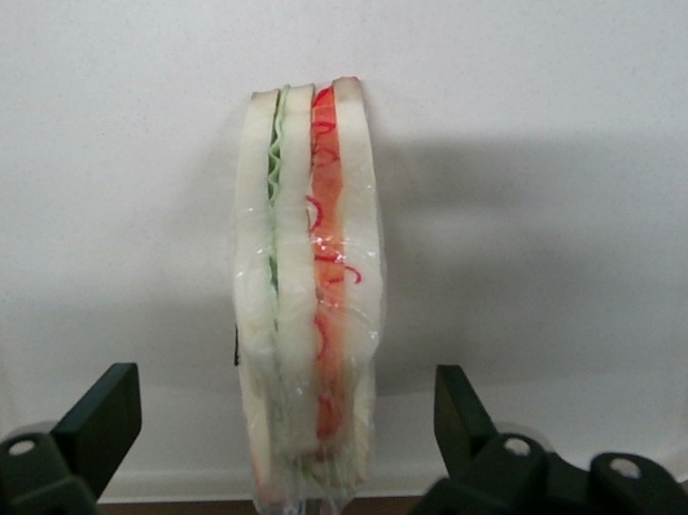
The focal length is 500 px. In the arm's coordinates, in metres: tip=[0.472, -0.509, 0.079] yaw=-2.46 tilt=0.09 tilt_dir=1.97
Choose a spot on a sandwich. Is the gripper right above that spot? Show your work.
Sandwich: at (311, 296)
Where the gripper would land: (291, 371)
Gap right in the image: about 0.007 m
Gap up in the image: about 0.026 m
Image right, in the arm's axes = (cos(yaw), sin(yaw)) = (cos(-2.46), sin(-2.46)) = (-0.777, -0.630)
Image up, in the arm's axes = (-sin(yaw), cos(yaw)) = (0.630, -0.777)
Move = gap right * image right + gap up * image up = 0.007 * (-0.777, -0.630) + 0.026 * (0.630, -0.777) = (0.011, -0.025) m
Target = tip + move = (0.472, -0.509) + (0.011, -0.025) = (0.483, -0.534) m
Length of the move = sqrt(0.011^2 + (-0.025)^2) = 0.027 m
Lined up (within 0.02 m)? 0.027 >= 0.02, so no
